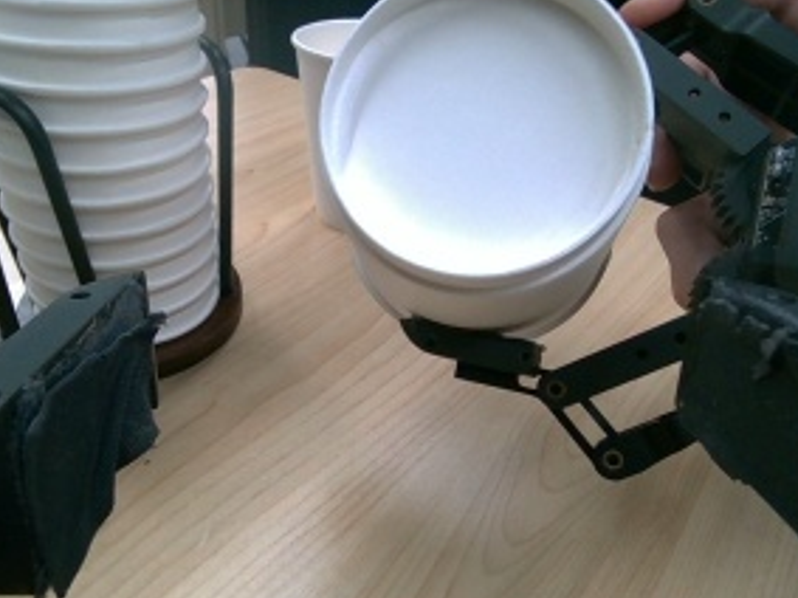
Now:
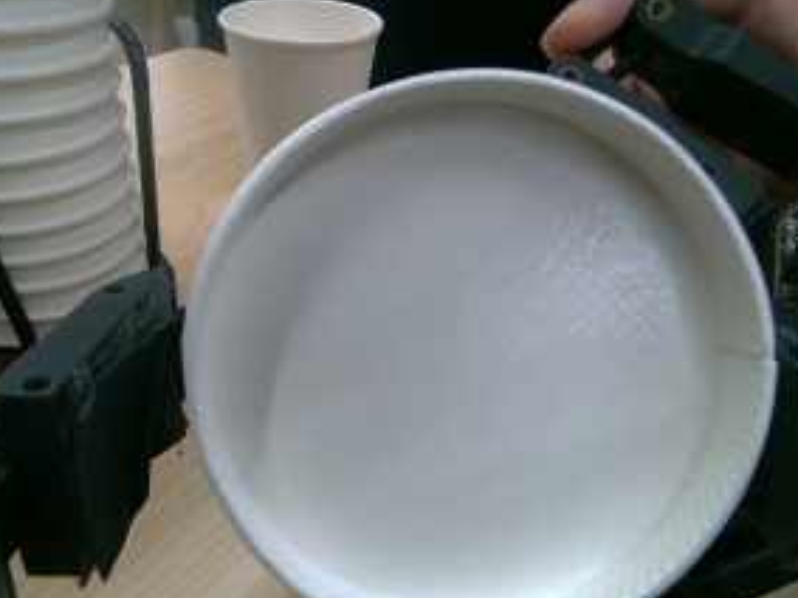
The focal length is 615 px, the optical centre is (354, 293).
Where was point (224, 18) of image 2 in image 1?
[298, 38]
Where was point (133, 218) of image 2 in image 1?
[210, 228]
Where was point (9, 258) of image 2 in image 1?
[98, 261]
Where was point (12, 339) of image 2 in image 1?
hidden
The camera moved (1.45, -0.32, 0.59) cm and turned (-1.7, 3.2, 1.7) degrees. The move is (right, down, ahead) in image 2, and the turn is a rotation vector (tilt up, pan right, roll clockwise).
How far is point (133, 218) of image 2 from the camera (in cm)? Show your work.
Match in image 1: (210, 228)
Lens distortion: small
Without the rotation = (210, 228) rotated by (1.7, -3.2, -1.7) degrees = (170, 213)
Parallax in x = 170 - 133 = 37 px
Pixels from centre = 170 - 354 = -184 px
Depth = (focal length * move right - pixels from centre * move ahead) / parallax = (615 * 1.45 - (-184) * 0.59) / 37 = (891.75 - (-108.56)) / 37 = 1000.31 / 37 = 27.0 cm
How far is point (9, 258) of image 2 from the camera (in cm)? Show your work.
Match in image 1: (98, 261)
Lens distortion: small
Without the rotation = (98, 261) rotated by (1.7, -3.2, -1.7) degrees = (55, 250)
Parallax in x = 55 - 9 = 46 px
Pixels from centre = 55 - 354 = -299 px
Depth = (focal length * move right - pixels from centre * move ahead) / parallax = (615 * 1.45 - (-299) * 0.59) / 46 = (891.75 - (-176.41)) / 46 = 1068.16 / 46 = 23.2 cm
